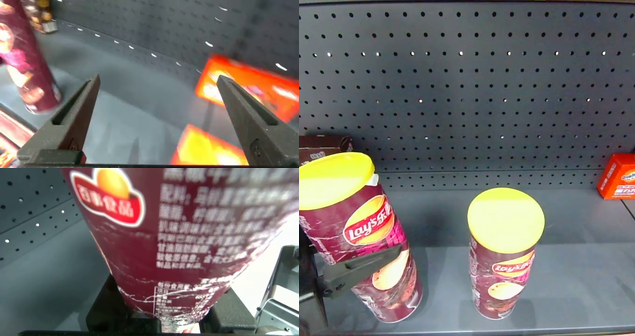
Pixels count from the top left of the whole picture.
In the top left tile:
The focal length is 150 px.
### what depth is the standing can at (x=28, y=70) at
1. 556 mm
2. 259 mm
2. 259 mm

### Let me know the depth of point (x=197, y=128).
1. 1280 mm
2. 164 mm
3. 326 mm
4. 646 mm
3. 326 mm

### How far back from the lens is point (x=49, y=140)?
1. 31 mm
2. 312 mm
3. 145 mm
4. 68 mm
4. 68 mm

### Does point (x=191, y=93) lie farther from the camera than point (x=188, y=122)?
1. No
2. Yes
2. Yes

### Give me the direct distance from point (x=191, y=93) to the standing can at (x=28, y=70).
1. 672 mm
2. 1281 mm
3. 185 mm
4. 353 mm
4. 353 mm

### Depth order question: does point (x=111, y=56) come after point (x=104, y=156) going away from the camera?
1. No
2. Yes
2. Yes

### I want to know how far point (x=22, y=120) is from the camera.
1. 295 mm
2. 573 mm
1. 295 mm

